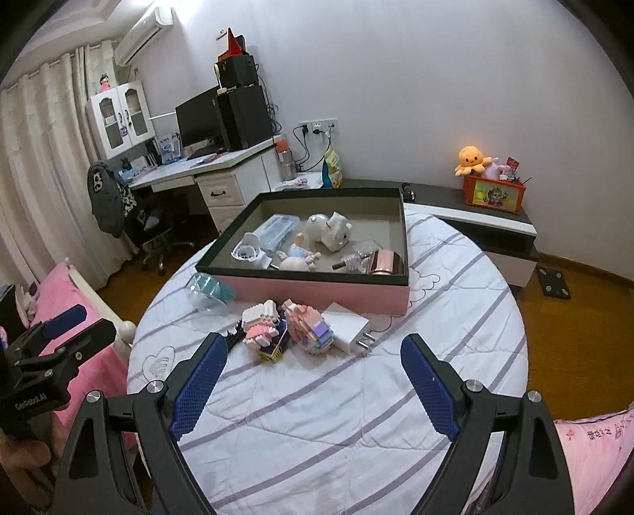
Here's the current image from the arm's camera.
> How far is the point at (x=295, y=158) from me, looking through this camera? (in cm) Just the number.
146.9
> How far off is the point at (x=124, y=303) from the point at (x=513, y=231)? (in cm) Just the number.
259.0
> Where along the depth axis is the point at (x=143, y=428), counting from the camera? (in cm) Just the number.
4.7
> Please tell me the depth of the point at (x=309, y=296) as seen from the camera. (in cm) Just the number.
28.8
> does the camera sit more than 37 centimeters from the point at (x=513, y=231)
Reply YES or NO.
YES.
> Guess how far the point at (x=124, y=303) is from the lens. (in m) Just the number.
1.541
